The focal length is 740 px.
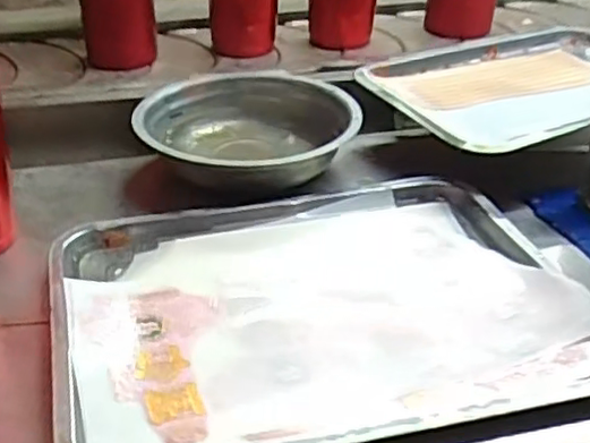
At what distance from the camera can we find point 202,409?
16.70 inches

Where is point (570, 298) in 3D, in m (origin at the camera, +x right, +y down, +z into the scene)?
(0.183, 0.051, 0.511)

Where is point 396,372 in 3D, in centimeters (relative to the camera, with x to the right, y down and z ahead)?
(6.2, 9.2, 45.7)

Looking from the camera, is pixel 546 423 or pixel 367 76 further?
pixel 367 76

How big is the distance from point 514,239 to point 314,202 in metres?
0.157

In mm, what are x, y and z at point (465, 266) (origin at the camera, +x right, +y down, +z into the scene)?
(124, 33, 554)

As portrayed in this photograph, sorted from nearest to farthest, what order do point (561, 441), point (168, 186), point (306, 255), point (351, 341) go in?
point (561, 441)
point (351, 341)
point (306, 255)
point (168, 186)

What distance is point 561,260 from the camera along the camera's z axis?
0.590 metres

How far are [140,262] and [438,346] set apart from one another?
0.223 metres

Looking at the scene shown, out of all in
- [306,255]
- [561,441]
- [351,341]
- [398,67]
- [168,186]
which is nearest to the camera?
[561,441]

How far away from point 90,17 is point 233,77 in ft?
0.804

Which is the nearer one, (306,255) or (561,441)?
(561,441)

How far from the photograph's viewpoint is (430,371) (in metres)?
0.461

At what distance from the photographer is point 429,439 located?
40.5 cm

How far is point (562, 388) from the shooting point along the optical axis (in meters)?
0.438

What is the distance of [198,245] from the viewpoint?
1.875 feet

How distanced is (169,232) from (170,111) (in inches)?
7.32

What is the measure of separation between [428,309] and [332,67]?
0.389 meters

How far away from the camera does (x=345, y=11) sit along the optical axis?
1.016 metres

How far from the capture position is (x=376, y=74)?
2.440ft

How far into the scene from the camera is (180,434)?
405 millimetres

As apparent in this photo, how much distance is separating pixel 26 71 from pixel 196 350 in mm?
539

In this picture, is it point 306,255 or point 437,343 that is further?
point 306,255
